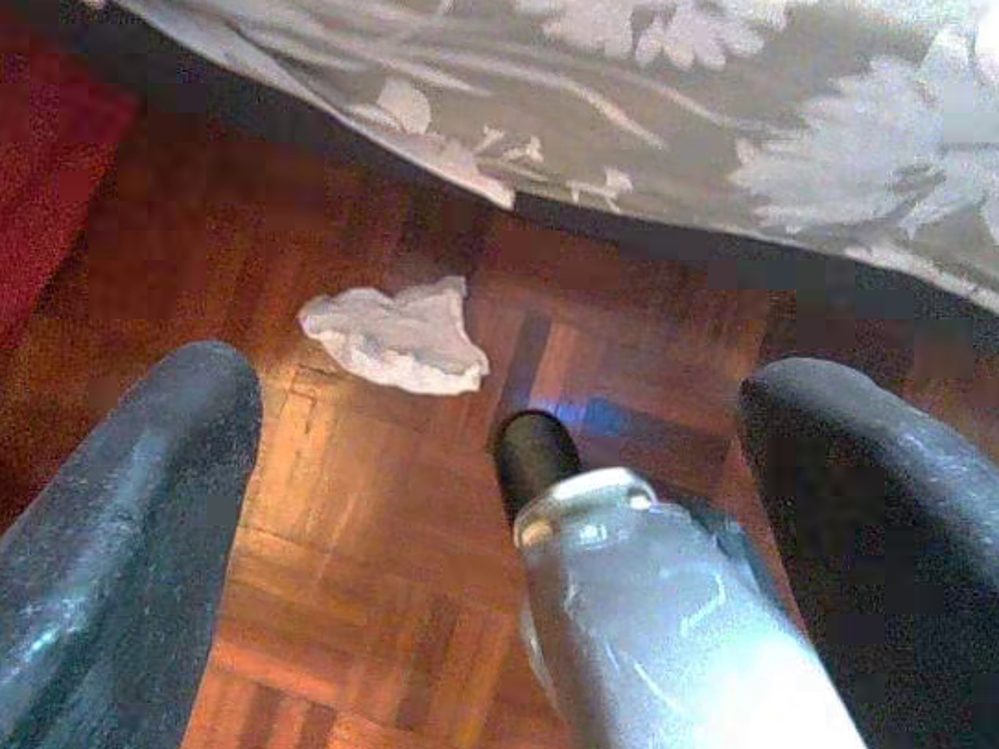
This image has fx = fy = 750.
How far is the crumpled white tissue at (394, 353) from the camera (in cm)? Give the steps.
Actual size ~ 8.2 cm
Edges: (388, 295), (399, 388)
Size in pixels = sqrt((399 - 388)**2 + (388 - 295)**2) = 94 px
Depth = focal length * actual size / size in pixels = 750 * 8.2 / 94 = 65.4 cm
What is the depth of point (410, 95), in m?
0.40
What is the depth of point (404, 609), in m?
0.67
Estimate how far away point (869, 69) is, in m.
0.26
